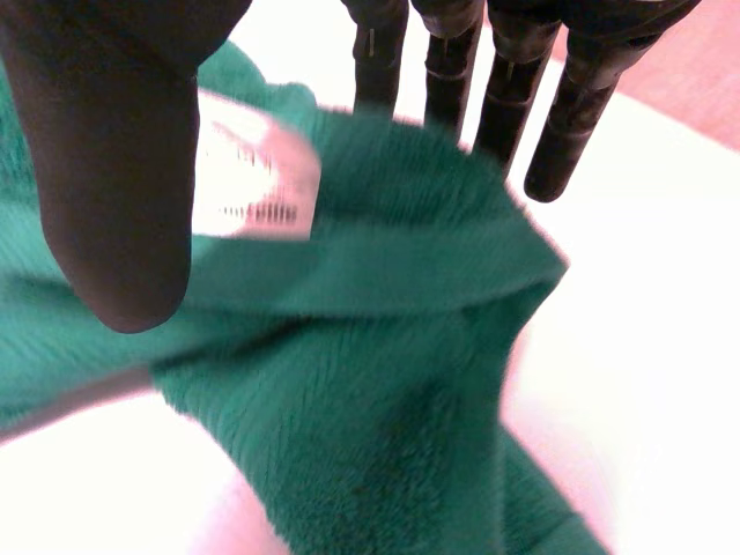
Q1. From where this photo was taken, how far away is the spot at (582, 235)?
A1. 33.0 cm.

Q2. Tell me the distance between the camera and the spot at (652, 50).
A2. 48.7 cm.

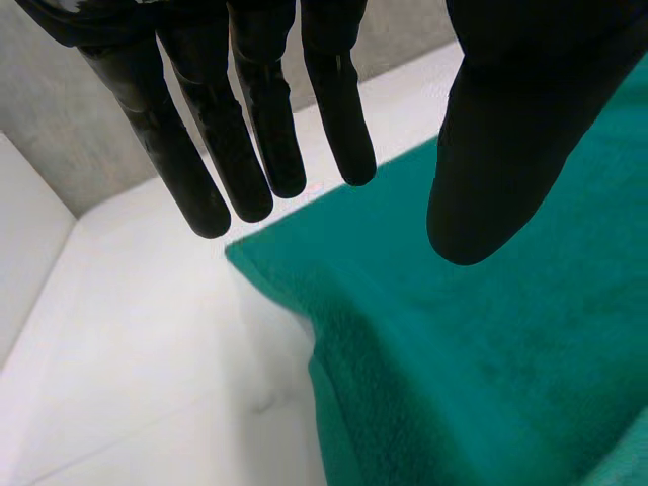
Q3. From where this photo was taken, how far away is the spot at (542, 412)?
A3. 19.8 cm.

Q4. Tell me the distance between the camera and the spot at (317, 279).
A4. 32.7 cm.

